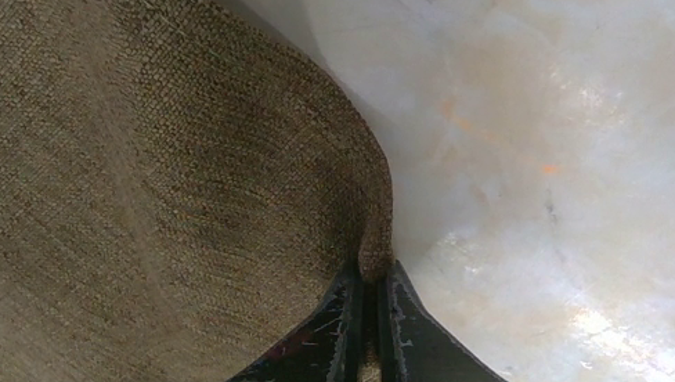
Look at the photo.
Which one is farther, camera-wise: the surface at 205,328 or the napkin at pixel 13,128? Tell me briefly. The surface at 205,328 is further away.
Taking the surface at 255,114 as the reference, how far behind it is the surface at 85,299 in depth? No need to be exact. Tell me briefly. Depth difference is 2 inches.
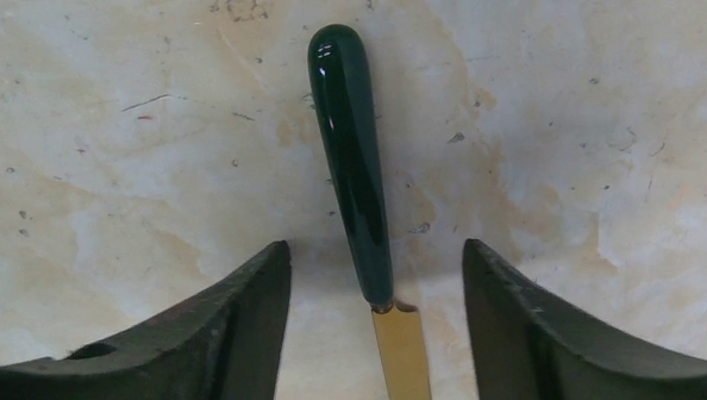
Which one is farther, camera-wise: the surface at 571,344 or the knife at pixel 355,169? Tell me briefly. The knife at pixel 355,169 is further away.
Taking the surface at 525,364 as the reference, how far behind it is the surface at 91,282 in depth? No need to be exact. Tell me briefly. Depth difference is 3 inches.
